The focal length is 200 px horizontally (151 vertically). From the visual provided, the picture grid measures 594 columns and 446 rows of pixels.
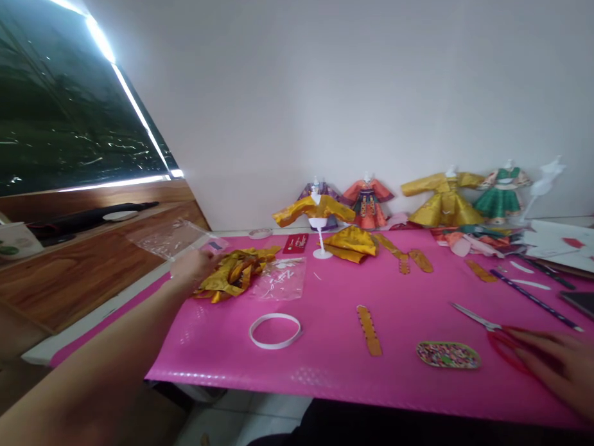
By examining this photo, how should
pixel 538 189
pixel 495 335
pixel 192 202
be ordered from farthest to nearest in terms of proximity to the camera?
pixel 192 202, pixel 538 189, pixel 495 335

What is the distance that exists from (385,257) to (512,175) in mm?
467

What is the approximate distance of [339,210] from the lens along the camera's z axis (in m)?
0.508

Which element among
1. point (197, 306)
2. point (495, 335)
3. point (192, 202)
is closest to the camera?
point (495, 335)

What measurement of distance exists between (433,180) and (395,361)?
1.960 feet

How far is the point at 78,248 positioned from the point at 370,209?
79.9cm

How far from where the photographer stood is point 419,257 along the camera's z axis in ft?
1.687

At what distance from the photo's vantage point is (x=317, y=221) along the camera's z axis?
1.743 ft

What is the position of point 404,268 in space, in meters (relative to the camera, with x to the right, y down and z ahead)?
(0.264, 0.148, 0.478)

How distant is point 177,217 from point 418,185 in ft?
2.757

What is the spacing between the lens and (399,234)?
64.7 cm

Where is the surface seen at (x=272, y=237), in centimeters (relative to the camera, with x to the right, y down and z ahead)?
(-9.4, 7.7, 78.4)

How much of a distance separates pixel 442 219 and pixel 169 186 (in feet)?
3.486

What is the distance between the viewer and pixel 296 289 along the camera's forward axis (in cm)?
45.2

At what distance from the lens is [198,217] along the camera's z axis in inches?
33.40

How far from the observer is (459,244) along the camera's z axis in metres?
0.512

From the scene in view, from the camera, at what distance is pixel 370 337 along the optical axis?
0.315m

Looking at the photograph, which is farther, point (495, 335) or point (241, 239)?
point (241, 239)

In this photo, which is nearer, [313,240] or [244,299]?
[244,299]

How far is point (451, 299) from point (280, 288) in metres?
0.350

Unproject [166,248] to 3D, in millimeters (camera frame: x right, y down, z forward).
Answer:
(-384, 101, 604)

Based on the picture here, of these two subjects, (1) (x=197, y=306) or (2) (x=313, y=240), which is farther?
(2) (x=313, y=240)

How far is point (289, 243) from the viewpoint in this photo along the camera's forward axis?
0.690 metres
